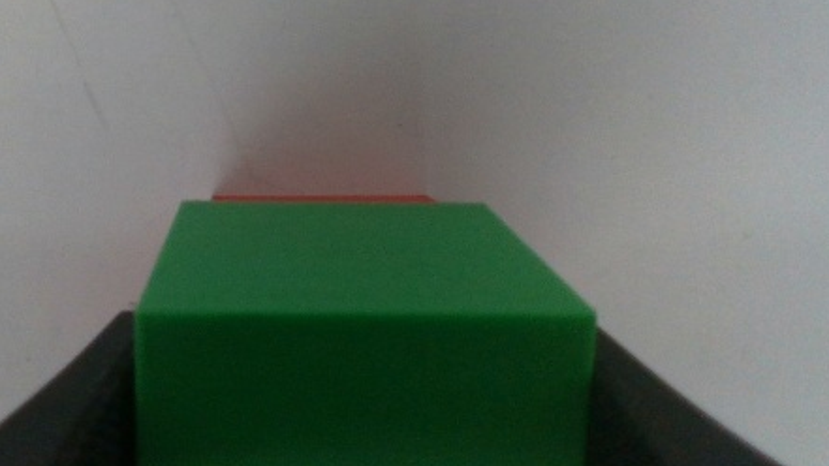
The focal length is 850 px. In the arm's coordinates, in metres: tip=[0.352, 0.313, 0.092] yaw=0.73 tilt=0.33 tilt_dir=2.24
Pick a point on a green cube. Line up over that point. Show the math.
Green cube: at (365, 333)
Going straight down, the gripper lands at: (344, 386)
Gap right in the picture: about 0.001 m
Gap up in the picture: about 0.011 m
Picture right, in the arm's axes = (cos(yaw), sin(yaw)) = (cos(0.73), sin(0.73)) = (0.745, 0.667)
Picture up, in the arm's axes = (-sin(yaw), cos(yaw)) = (-0.667, 0.745)
Move = gap right * picture right + gap up * picture up = 0.001 * (0.745, 0.667) + 0.011 * (-0.667, 0.745) = (-0.007, 0.009) m
Target = tip + move = (0.352, 0.313) + (-0.007, 0.009) = (0.345, 0.322) m
Length of the move = sqrt((-0.007)^2 + 0.009^2) = 0.011 m
Already lined up (within 0.02 m)? 0.011 < 0.02, so yes
